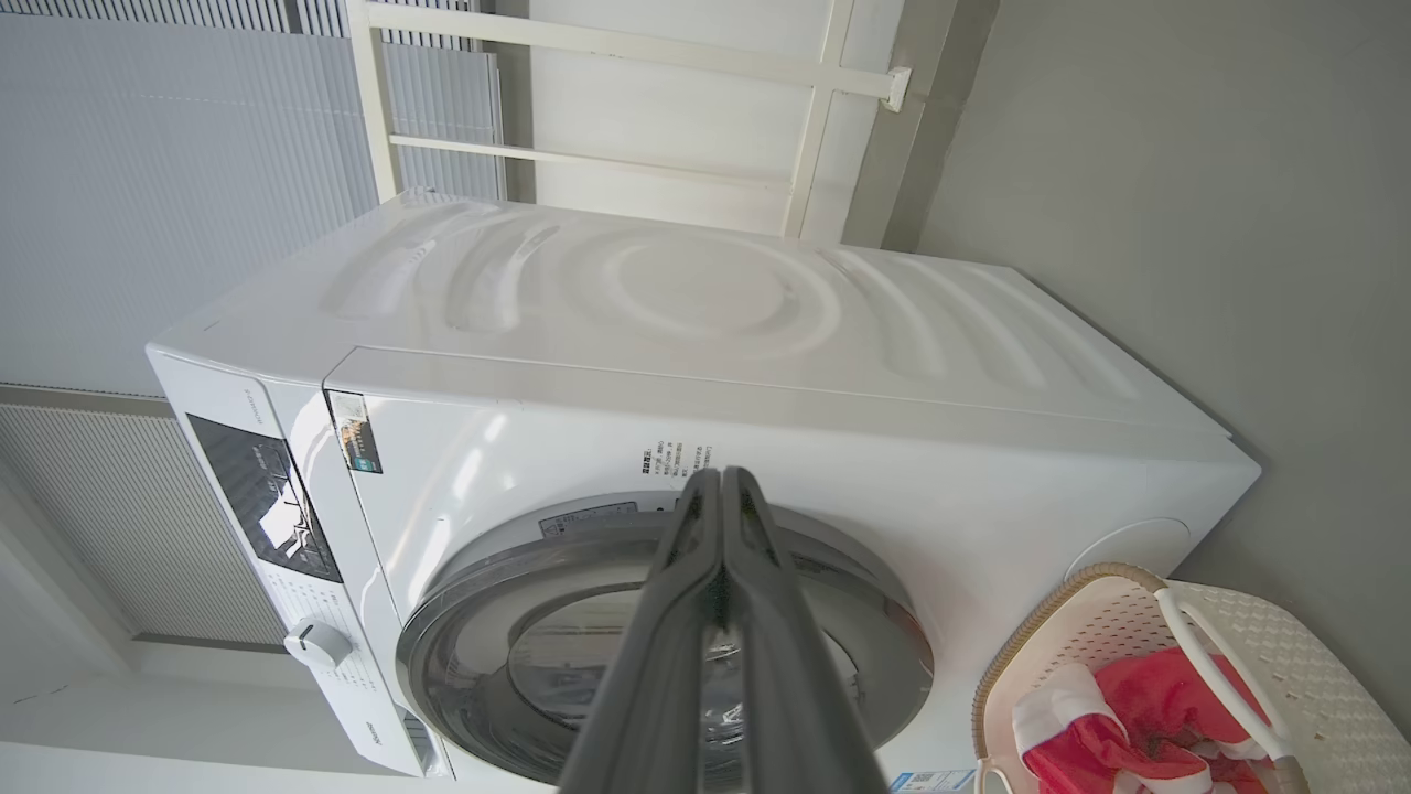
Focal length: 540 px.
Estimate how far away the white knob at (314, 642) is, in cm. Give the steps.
Physical size ≈ 5.1 cm
Opposite edges: (295, 625), (338, 664)
Size in pixels = sqrt((338 - 295)^2 + (664 - 625)^2) = 58 px
Distance from the camera = focal length * physical size / size in pixels = 540 * 5.1 / 58 = 47.5 cm
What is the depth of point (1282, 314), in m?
0.423
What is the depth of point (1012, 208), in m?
0.788
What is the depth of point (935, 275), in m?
0.714
